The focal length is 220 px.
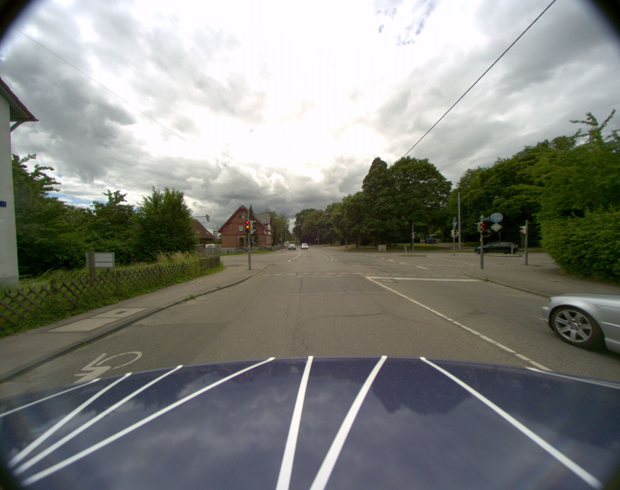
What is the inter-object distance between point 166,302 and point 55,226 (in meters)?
16.6

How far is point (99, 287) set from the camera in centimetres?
682

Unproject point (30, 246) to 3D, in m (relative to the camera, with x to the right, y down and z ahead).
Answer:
(-17.06, -0.07, 13.23)

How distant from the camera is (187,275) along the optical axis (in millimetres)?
10178

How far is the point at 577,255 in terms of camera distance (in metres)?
9.52

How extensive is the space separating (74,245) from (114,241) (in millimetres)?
2324

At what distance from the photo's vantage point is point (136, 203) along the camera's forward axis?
1875 cm

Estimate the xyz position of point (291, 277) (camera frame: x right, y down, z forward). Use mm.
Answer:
(-999, 1564, 11163)

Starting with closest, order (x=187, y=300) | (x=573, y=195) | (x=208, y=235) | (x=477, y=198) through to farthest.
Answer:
(x=187, y=300)
(x=573, y=195)
(x=477, y=198)
(x=208, y=235)

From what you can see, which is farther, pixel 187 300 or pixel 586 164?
pixel 586 164

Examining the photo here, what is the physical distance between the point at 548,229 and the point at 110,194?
33772 mm

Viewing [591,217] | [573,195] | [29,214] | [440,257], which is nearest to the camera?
[591,217]

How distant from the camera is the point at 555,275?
33.8 ft

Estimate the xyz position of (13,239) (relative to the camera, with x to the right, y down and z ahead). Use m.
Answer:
(-11.07, -0.30, 8.08)

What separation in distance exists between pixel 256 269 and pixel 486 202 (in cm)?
3579

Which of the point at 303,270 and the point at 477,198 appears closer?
the point at 303,270

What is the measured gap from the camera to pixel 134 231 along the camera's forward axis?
18.0 m

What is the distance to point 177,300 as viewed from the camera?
22.3 feet

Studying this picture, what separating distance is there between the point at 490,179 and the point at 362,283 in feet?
113

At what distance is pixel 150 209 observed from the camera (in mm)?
17780

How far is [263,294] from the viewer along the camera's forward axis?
301 inches

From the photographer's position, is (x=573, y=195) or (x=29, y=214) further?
(x=29, y=214)

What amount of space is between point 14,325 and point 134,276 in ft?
9.78
